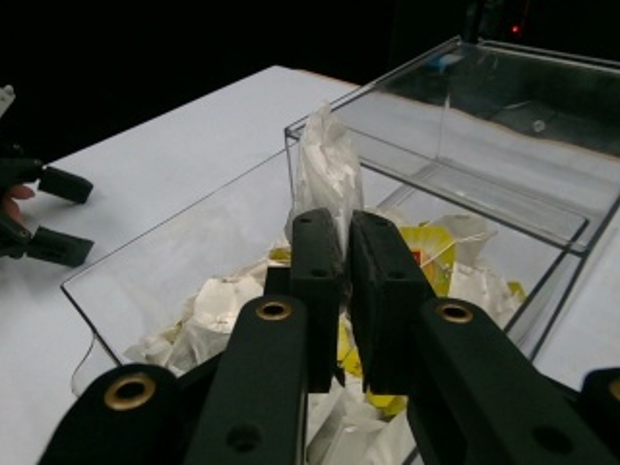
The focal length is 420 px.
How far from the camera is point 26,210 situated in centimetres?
38.8

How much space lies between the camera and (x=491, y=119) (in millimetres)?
342

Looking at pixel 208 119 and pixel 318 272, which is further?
pixel 208 119

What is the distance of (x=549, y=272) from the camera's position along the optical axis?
0.491 ft

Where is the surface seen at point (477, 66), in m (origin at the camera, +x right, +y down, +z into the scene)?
(0.129, -0.128, 0.324)

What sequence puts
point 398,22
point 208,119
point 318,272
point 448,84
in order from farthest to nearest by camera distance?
1. point 398,22
2. point 208,119
3. point 448,84
4. point 318,272

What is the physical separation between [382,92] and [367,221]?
0.671 ft

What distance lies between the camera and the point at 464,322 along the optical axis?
69mm

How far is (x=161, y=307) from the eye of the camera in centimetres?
22.9

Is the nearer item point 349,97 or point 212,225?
point 212,225

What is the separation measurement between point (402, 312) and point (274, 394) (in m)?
0.03

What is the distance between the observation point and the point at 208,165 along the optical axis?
1.404 feet

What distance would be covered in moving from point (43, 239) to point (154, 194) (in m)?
0.12

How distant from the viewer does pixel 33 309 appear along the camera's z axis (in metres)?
0.29

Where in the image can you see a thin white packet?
(328, 169)

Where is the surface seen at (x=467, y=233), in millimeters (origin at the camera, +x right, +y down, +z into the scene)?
(74, 0, 199)

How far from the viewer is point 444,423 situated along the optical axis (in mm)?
68

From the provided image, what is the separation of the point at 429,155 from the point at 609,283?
17.6 centimetres
